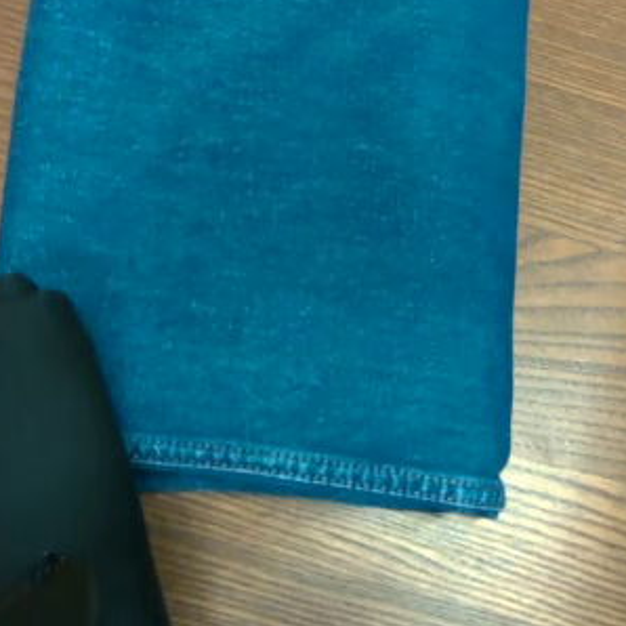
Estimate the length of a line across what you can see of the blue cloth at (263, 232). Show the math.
Actual size ≈ 21.9 cm
Opposite edges: (2, 221), (514, 243)
Apparent size = √((514 − 2)² + (243 − 221)²) = 512 px
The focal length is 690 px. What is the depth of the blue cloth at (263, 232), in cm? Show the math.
Distance = focal length × actual size ÷ apparent size = 690 × 21.9 ÷ 512 = 29.5 cm
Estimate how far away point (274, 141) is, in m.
0.295
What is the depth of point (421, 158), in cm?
29.7
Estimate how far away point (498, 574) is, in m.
0.314
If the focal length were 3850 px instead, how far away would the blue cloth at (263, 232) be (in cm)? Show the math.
Distance = focal length × actual size ÷ apparent size = 3850 × 21.9 ÷ 512 = 164.7 cm
